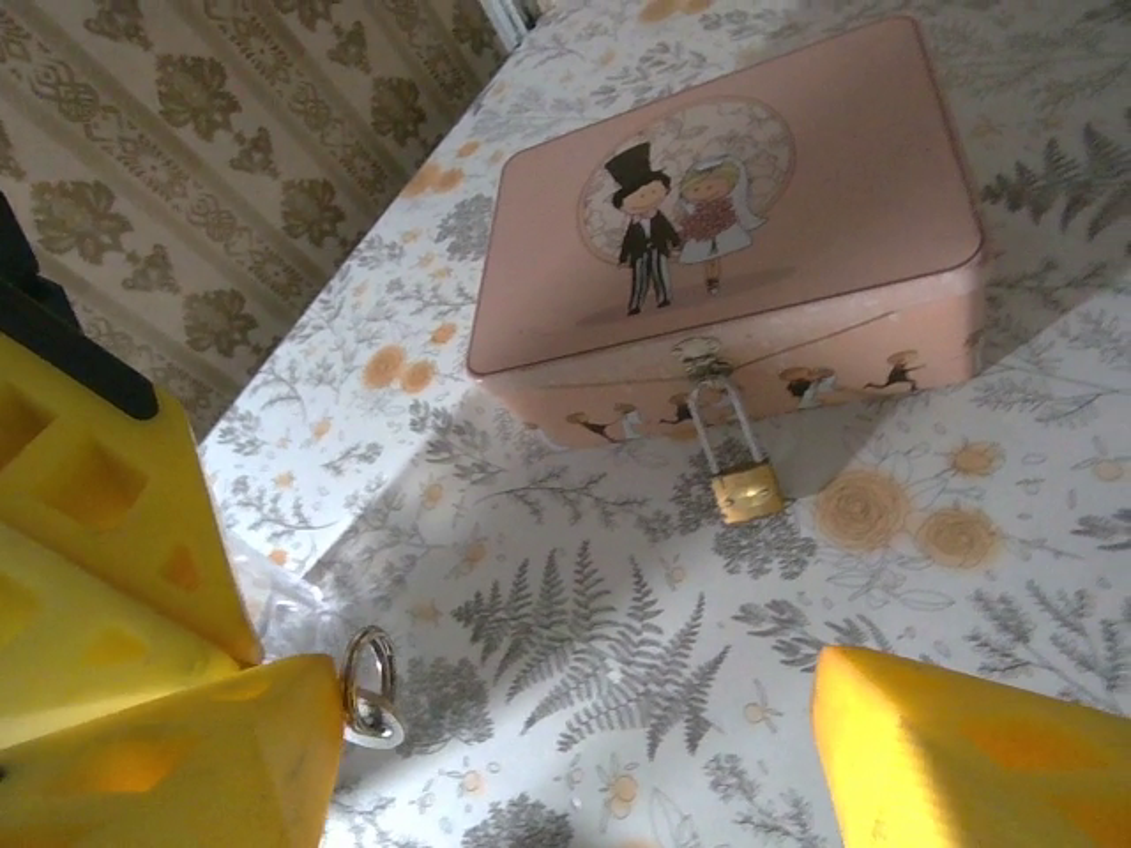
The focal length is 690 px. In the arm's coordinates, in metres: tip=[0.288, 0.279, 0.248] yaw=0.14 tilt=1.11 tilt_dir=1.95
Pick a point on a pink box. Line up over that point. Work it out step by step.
Pink box: pixel (780, 212)
Where the gripper would land: (835, 826)
Gap right in the picture: about 0.042 m (measured in the arm's xy plane; from this camera angle, the point appears left of the landing spot)
Gap up in the picture: about 0.238 m
Picture right, in the arm's axes = (cos(yaw), sin(yaw)) = (cos(0.14), sin(0.14)) = (0.990, 0.140)
Picture up, in the arm's axes = (-sin(yaw), cos(yaw)) = (-0.140, 0.990)
Move = gap right * picture right + gap up * picture up = 0.042 * (0.990, 0.140) + 0.238 * (-0.140, 0.990) = (0.008, 0.241) m
Goal = tip + move = (0.288, 0.279) + (0.008, 0.241) = (0.296, 0.520) m
Distance to move = sqrt(0.008^2 + 0.241^2) = 0.241 m
Lined up before moving (within 0.02 m)? 0.241 >= 0.02, so no
